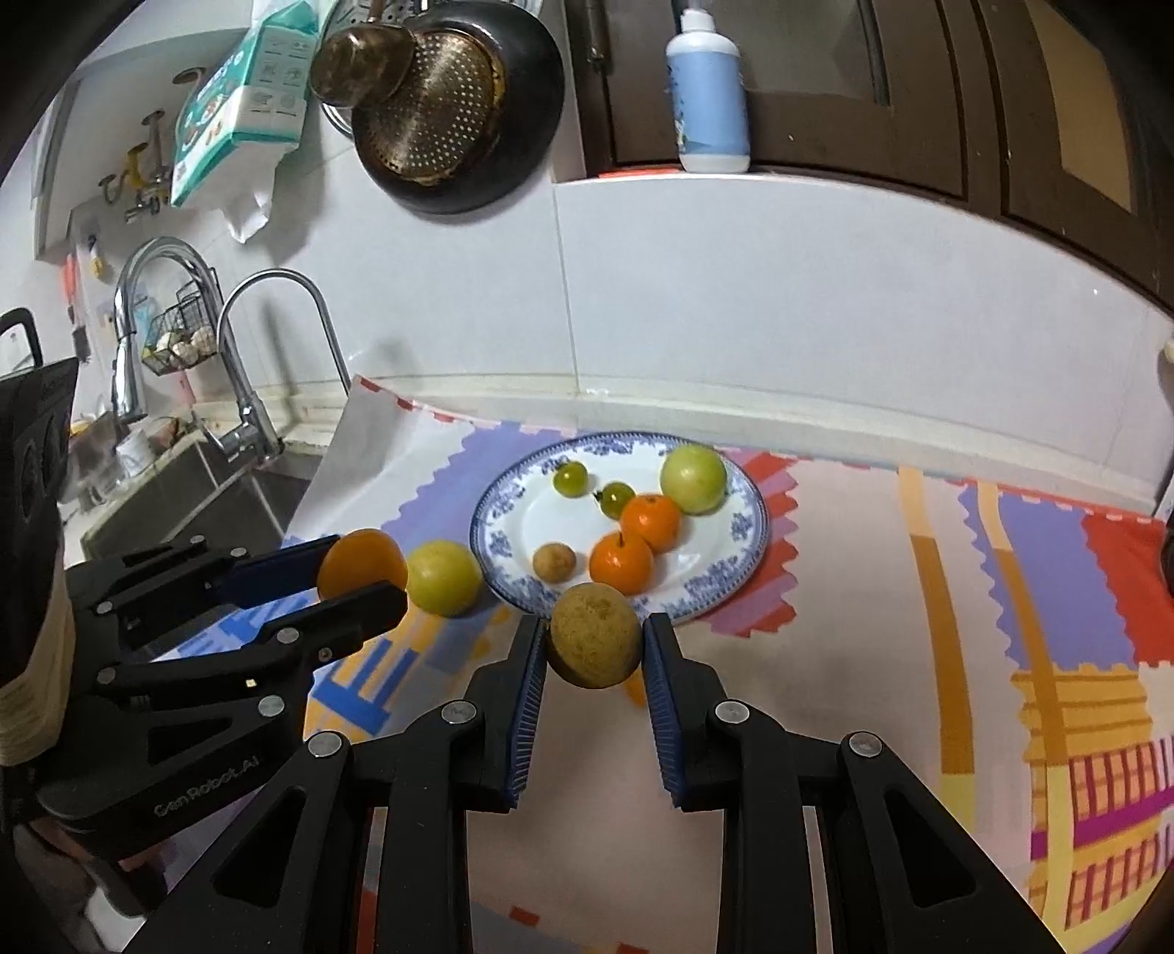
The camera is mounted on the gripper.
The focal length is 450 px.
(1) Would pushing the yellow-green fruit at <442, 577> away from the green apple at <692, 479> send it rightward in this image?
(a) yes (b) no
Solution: b
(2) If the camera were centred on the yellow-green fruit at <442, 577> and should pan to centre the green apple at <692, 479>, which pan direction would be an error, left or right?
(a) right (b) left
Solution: b
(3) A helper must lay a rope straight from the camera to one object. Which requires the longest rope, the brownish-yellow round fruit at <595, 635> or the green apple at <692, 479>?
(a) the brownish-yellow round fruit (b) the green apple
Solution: b
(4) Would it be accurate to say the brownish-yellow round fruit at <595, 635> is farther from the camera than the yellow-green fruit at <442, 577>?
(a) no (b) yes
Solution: a
